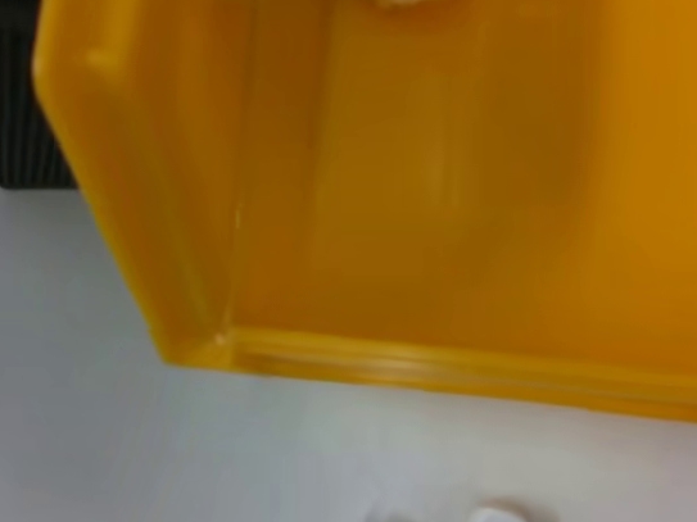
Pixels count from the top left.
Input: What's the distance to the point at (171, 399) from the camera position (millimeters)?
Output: 212 millimeters
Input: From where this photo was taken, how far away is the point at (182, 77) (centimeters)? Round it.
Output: 12 centimeters
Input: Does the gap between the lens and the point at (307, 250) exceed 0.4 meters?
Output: nope
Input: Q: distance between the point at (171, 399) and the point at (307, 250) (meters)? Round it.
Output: 0.06 meters
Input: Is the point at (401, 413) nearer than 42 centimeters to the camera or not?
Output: yep
